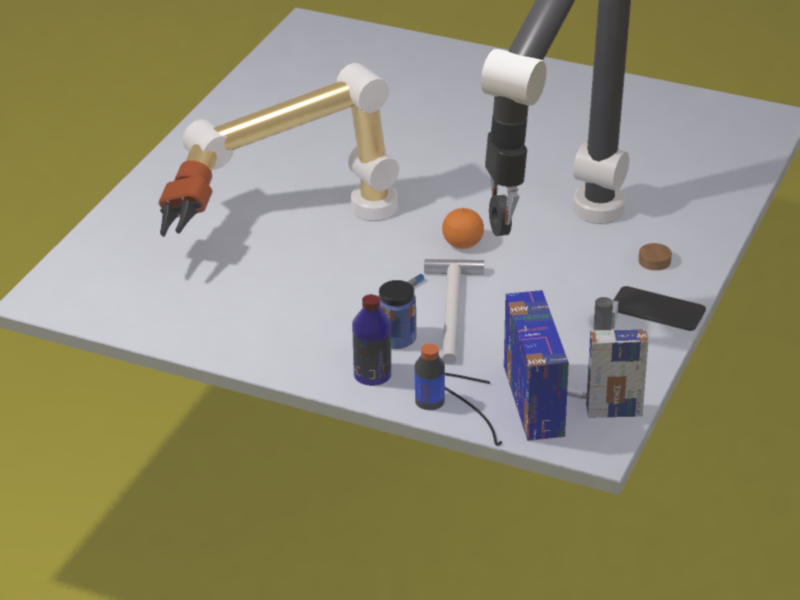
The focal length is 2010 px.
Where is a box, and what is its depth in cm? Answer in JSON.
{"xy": [535, 365], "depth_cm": 322.2}
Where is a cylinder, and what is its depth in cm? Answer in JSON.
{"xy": [603, 314], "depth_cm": 349.8}
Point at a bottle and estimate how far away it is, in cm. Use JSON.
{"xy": [429, 378], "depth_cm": 334.0}
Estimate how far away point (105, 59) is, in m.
5.821
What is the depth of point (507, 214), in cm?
337.7
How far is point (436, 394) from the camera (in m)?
3.363
